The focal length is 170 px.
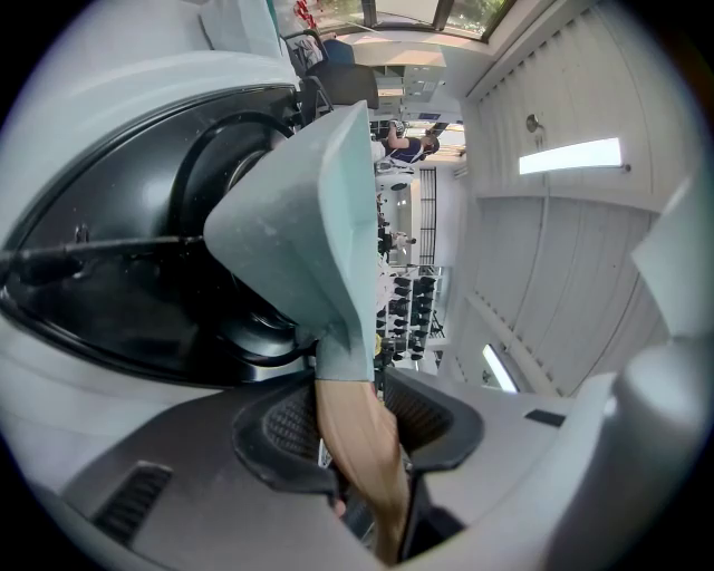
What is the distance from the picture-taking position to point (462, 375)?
3379 mm

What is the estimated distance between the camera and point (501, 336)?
2.028 metres

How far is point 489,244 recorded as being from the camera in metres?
2.521

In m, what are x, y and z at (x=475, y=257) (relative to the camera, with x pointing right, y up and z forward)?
(2.389, 0.575, 2.915)

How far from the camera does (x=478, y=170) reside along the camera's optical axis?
2.247 metres

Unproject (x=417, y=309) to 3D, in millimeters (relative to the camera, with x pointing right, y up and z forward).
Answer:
(1148, -433, 2982)

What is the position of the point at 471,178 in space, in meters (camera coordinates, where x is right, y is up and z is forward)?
(2.113, 1.954, 2.415)

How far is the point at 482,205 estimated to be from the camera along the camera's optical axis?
98.46 inches

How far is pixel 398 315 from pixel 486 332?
170.8 centimetres

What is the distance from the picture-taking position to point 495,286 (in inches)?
95.53

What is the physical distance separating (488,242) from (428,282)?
1380mm

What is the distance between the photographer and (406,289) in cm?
278.9

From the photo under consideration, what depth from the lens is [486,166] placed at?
209.1 centimetres

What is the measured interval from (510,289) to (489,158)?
2220 millimetres

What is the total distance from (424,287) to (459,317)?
59.45 inches

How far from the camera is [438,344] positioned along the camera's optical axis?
3825 mm

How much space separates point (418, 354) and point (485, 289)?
192.8 centimetres
